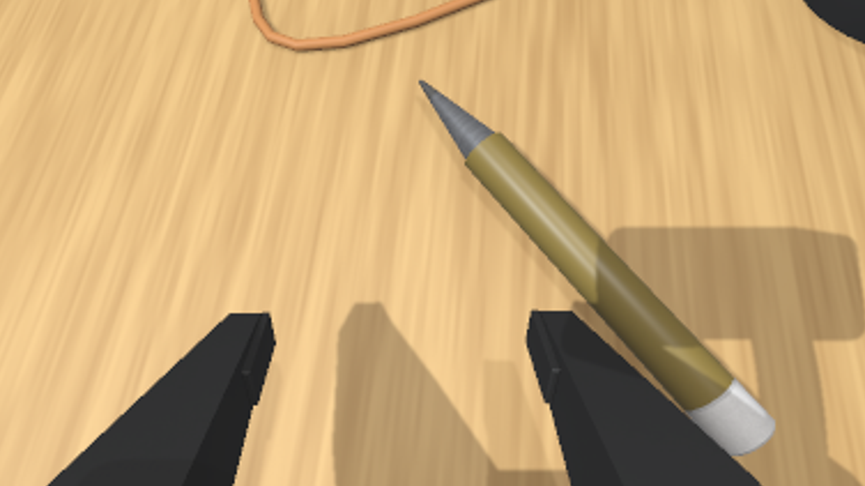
Measured at the fingertips, my distance to the marker is 6.4 cm.
The forward distance from the fingertips along the tool axis to the point at (178, 302) is 3.4 cm.
